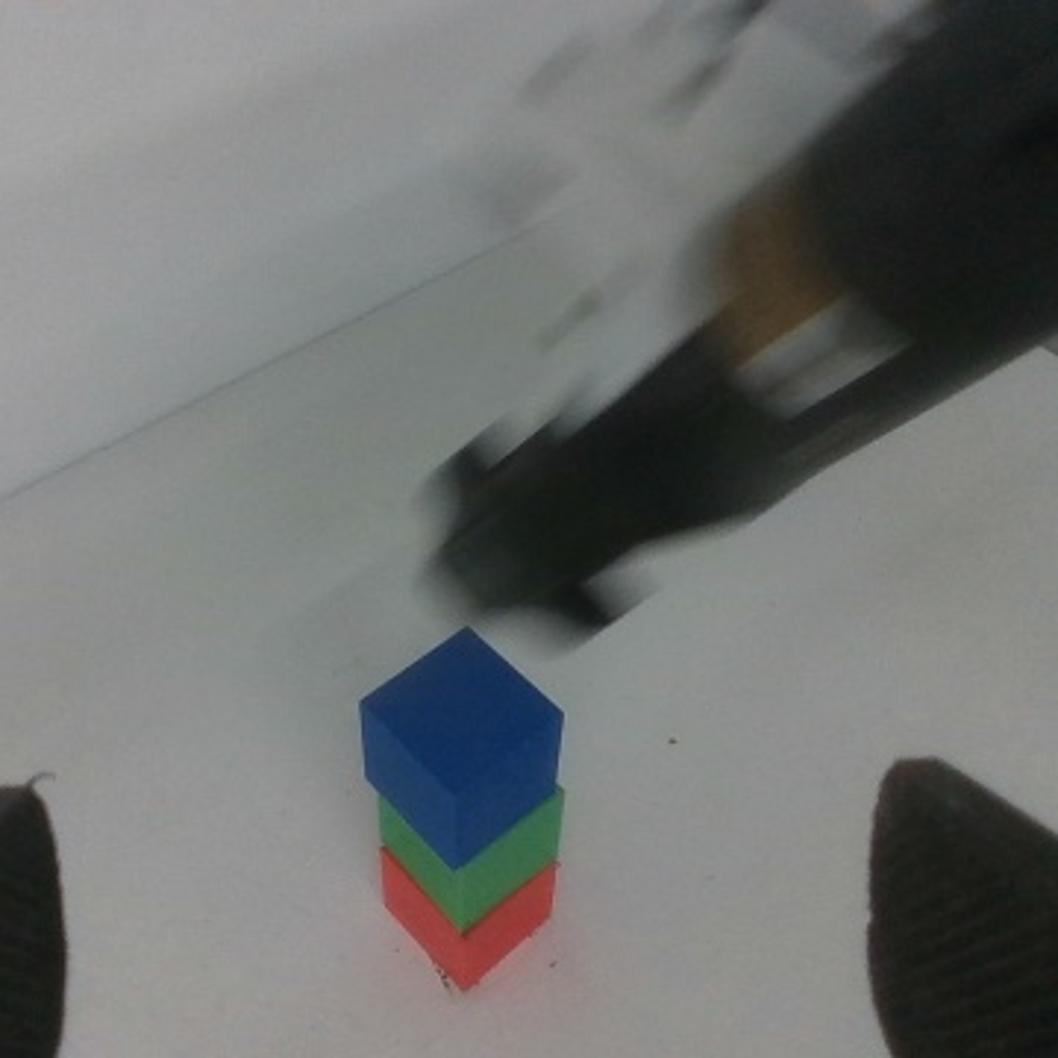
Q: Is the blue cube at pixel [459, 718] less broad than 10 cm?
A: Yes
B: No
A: A
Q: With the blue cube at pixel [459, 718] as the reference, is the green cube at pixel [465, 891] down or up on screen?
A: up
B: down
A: B
